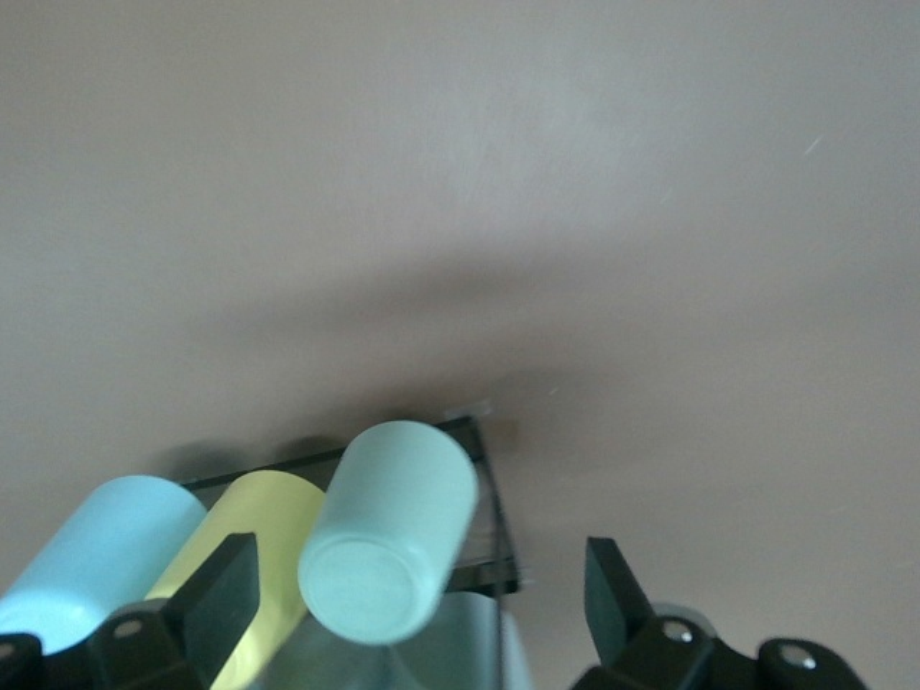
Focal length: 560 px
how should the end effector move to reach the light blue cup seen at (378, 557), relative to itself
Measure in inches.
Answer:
left by 0.9 / down by 1.2 / forward by 2.1
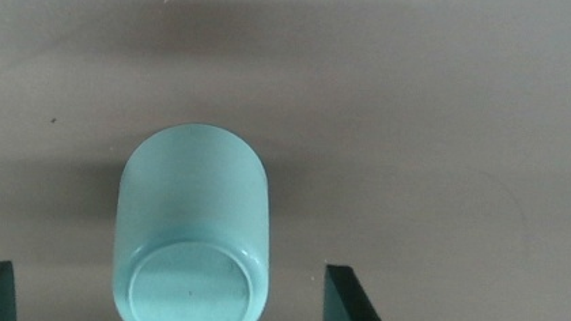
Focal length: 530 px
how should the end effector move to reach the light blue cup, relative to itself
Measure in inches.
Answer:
right by 0.2 / up by 0.3 / forward by 0.7
